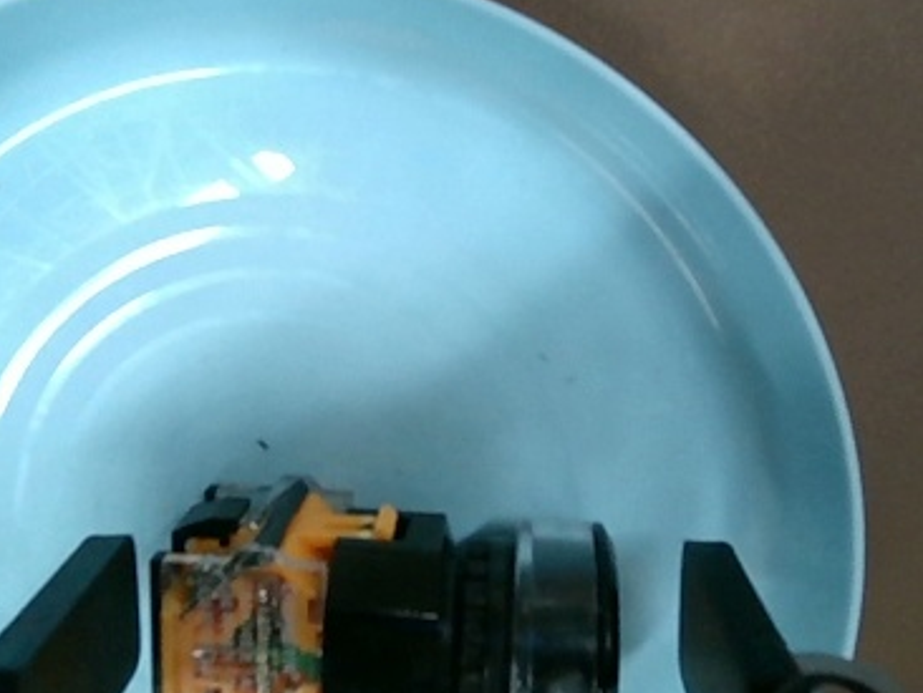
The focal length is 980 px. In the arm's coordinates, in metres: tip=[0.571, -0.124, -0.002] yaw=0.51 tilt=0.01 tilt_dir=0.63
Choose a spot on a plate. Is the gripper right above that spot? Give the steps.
Plate: at (167, 225)
Where the gripper would land: (408, 599)
Error right in the picture: about -0.036 m
Error up in the picture: about 0.065 m
Picture right, in the arm's axes = (cos(yaw), sin(yaw)) = (cos(0.51), sin(0.51)) = (0.873, 0.488)
Picture up, in the arm's axes = (-sin(yaw), cos(yaw)) = (-0.488, 0.873)
Move = error right * picture right + error up * picture up = -0.036 * (0.873, 0.488) + 0.065 * (-0.488, 0.873) = (-0.063, 0.039) m
New position = tip + move = (0.571, -0.124) + (-0.063, 0.039) = (0.508, -0.085) m
Distance to move = sqrt((-0.063)^2 + 0.039^2) = 0.074 m
Lined up (within 0.02 m)? 0.074 >= 0.02, so no
